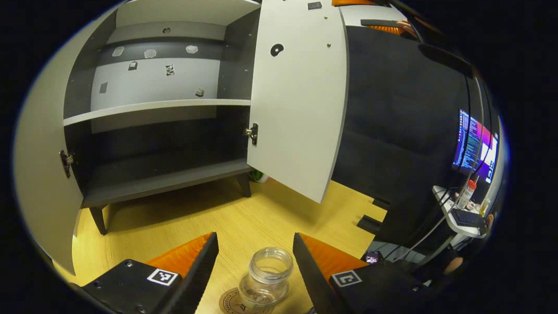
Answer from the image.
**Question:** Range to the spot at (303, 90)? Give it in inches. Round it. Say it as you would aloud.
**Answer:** Eleven inches

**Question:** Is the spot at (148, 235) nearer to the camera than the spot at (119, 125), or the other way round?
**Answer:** The spot at (148, 235)

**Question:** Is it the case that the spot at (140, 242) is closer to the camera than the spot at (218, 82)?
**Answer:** Yes

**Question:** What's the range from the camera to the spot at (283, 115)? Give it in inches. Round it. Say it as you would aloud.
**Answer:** Thirteen inches

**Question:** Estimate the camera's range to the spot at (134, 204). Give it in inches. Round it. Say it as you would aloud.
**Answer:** Fourteen inches

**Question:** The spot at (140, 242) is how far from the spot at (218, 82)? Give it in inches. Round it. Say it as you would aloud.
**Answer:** Twenty-six inches

